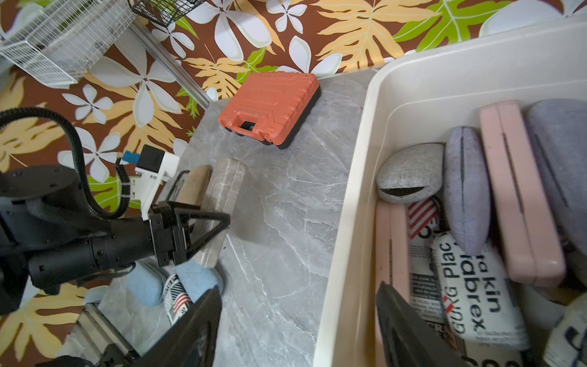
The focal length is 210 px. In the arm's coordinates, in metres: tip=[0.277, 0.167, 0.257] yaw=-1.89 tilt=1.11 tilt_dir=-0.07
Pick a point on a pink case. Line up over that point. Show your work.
Pink case: pixel (533, 251)
Spot straight below the gripper: (338, 311)
Offset right in the picture ≈ 0.142 m
Offset up in the picture ≈ 0.038 m
Picture right, in the arm's axes = (cos(yaw), sin(yaw)) = (cos(-1.89), sin(-1.89)) = (-0.314, -0.949)
Picture up, in the arm's axes = (-sin(yaw), cos(yaw)) = (0.949, -0.314)
Move = offset right × picture right + offset up × picture up = 0.142 × (-0.314, -0.949) + 0.038 × (0.949, -0.314) = (-0.009, -0.147) m
New position = tip + move = (0.277, 0.167) + (-0.009, -0.147) = (0.268, 0.020) m
Distance to move = √((-0.009)² + (-0.147)²) = 0.147 m
Lined up to begin with (within 0.02 m)? 0.147 ≥ 0.02, so no
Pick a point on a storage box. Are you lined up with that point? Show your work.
Storage box: pixel (429, 92)
Spot straight below the gripper: (338, 311)
Offset right in the picture ≈ 0.125 m
Offset up in the picture ≈ 0.207 m
Picture right, in the arm's axes = (cos(yaw), sin(yaw)) = (cos(-1.89), sin(-1.89)) = (-0.314, -0.949)
Picture up, in the arm's axes = (-sin(yaw), cos(yaw)) = (0.949, -0.314)
Move = offset right × picture right + offset up × picture up = 0.125 × (-0.314, -0.949) + 0.207 × (0.949, -0.314) = (0.157, -0.184) m
New position = tip + move = (0.277, 0.167) + (0.157, -0.184) = (0.434, -0.017) m
Distance to move = √(0.157² + (-0.184)²) = 0.242 m
Lined up (within 0.02 m)? 0.242 ≥ 0.02, so no
